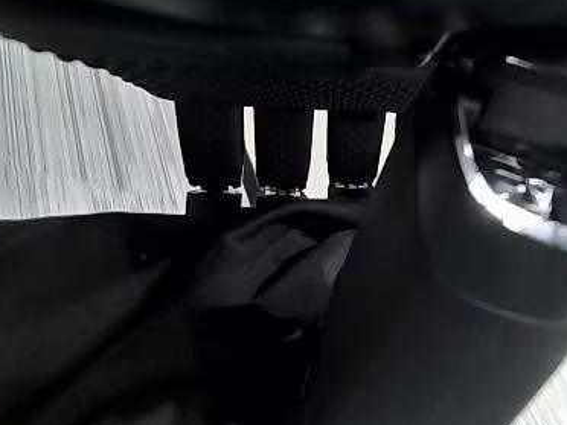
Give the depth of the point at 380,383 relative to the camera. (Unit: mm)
83 mm.
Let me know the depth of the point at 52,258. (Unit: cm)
13.2 cm.
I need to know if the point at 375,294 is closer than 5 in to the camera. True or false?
True.
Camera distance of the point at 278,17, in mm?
60 mm.
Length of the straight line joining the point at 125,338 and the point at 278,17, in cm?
8.9 cm.
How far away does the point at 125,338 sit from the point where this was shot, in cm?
11.8 cm.
